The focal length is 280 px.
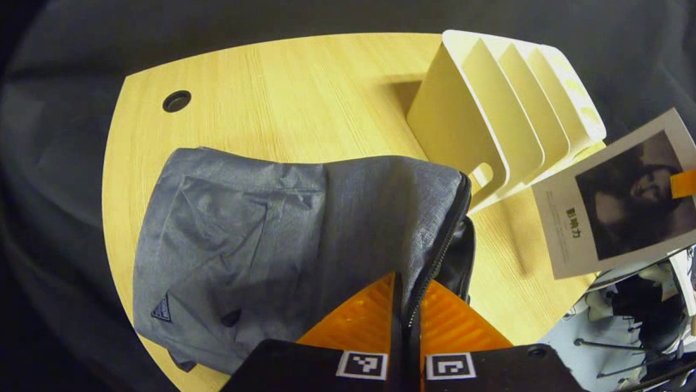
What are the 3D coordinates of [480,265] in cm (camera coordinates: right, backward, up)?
(19.4, -36.9, -12.4)

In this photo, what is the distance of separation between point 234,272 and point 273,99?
31.8cm

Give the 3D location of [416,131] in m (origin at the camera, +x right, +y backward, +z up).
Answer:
(0.114, -0.441, 0.122)

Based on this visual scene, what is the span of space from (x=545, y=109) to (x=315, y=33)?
49.7cm

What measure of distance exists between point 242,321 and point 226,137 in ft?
0.96

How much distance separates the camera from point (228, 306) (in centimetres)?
27.5

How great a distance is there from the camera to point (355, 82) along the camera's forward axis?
0.48 m

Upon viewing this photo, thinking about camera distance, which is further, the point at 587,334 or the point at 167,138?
the point at 587,334

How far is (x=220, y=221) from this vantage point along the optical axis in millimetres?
311

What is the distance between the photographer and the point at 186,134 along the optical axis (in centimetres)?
38.5

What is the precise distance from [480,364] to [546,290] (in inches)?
17.59

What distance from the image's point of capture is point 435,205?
0.14 m

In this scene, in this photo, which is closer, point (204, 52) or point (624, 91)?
point (204, 52)

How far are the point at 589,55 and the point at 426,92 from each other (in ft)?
2.36

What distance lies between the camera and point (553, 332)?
1046mm

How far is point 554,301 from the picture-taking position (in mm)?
355

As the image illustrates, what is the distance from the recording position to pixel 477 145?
0.31m

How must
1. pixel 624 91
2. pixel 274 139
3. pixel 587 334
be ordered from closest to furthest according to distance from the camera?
pixel 274 139 < pixel 624 91 < pixel 587 334

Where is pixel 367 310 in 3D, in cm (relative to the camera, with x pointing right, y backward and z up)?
(0.6, -10.6, -5.5)

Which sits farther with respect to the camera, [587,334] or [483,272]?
[587,334]

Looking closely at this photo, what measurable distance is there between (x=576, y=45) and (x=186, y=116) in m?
1.03

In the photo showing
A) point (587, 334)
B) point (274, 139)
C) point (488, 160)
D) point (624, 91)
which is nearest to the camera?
point (488, 160)

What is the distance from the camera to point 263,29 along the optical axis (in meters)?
0.45
